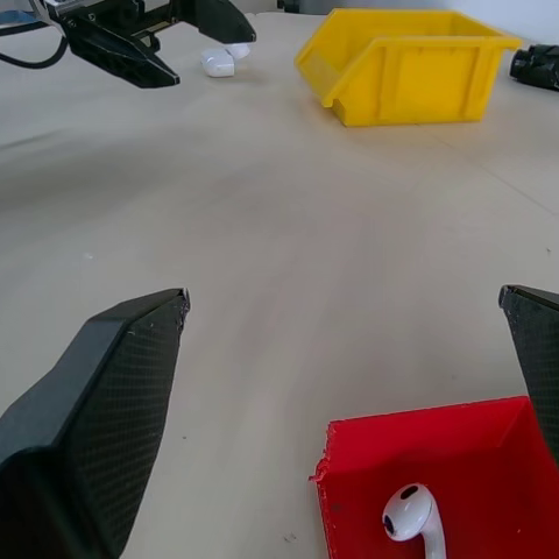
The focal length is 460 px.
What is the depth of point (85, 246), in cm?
26.7
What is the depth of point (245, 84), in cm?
49.9
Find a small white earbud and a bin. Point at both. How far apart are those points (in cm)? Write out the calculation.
Small white earbud: at (412, 512), depth ~ 14.4 cm
Bin: at (381, 66), depth ~ 39.2 cm
Difference in the image plane ~ 25.6 cm
Depth difference = 39.2 - 14.4 = 24.8 cm
Distance = sqrt(difference in the image plane**2 + depth difference**2) = sqrt(25.6**2 + 24.8**2) = 35.6 cm
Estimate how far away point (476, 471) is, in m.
0.168
